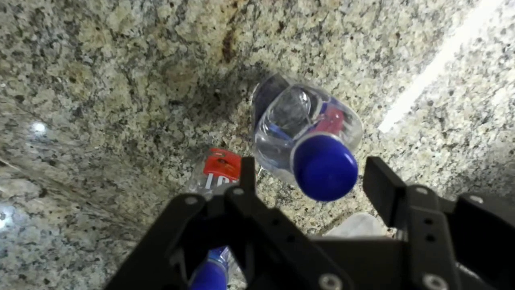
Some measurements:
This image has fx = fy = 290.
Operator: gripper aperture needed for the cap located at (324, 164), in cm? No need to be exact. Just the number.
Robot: 3
